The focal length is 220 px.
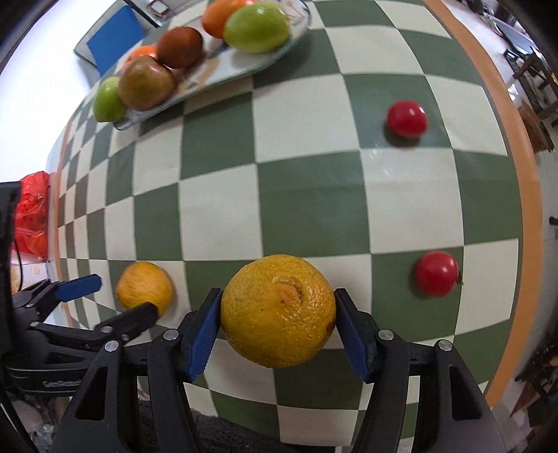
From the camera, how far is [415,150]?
4.94 inches

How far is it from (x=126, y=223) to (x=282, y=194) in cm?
19.4

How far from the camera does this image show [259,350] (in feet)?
0.274

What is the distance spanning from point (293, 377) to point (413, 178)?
0.614 ft

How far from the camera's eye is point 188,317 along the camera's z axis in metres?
0.089

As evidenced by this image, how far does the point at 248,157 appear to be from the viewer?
6.42 inches

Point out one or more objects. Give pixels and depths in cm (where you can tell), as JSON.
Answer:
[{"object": "plate", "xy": [216, 79]}, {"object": "worktop", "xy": [313, 195], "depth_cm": 15.0}]

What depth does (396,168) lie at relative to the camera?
131 millimetres

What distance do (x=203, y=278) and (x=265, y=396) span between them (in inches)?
5.13

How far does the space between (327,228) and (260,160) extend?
0.074 metres

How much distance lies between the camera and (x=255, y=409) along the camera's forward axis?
0.171 metres

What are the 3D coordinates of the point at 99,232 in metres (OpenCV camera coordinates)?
(-0.258, -0.007, 0.235)

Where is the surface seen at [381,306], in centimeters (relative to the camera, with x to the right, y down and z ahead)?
(7.5, 5.0, 13.7)

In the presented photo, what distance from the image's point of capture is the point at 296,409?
158 mm

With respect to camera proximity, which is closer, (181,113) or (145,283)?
(145,283)

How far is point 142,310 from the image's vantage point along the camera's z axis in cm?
11.2

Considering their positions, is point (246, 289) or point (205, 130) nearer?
point (246, 289)

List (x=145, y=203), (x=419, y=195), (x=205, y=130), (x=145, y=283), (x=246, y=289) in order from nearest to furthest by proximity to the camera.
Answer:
(x=246, y=289) < (x=419, y=195) < (x=145, y=283) < (x=205, y=130) < (x=145, y=203)
